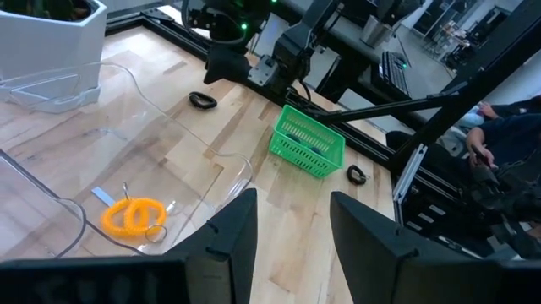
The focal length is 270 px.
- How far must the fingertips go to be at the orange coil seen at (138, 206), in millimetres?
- 294 mm
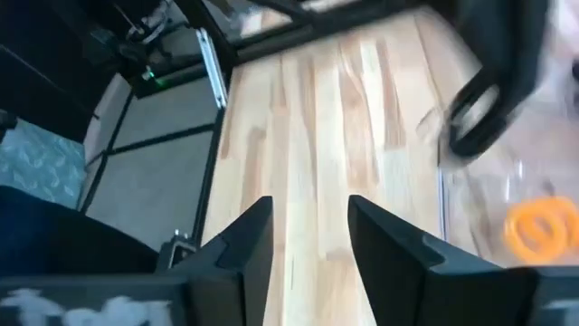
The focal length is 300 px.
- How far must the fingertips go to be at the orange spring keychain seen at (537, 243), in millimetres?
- 296 mm
